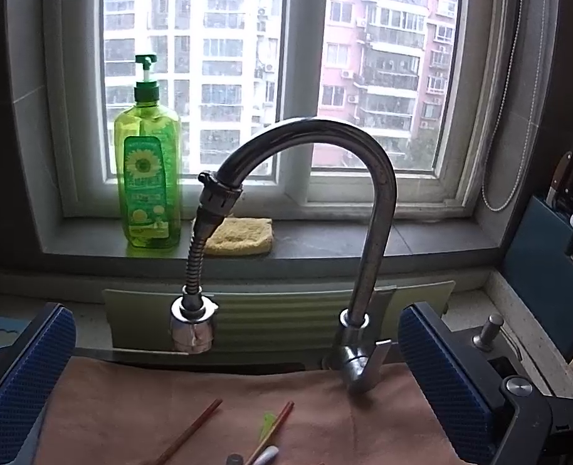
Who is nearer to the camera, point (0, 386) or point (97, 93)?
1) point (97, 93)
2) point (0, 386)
2
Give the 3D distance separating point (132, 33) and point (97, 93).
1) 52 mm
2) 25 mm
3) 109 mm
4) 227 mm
3
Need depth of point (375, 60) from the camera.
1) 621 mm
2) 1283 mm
1
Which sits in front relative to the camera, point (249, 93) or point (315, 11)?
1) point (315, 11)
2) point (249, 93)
1
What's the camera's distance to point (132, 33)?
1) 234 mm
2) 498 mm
2
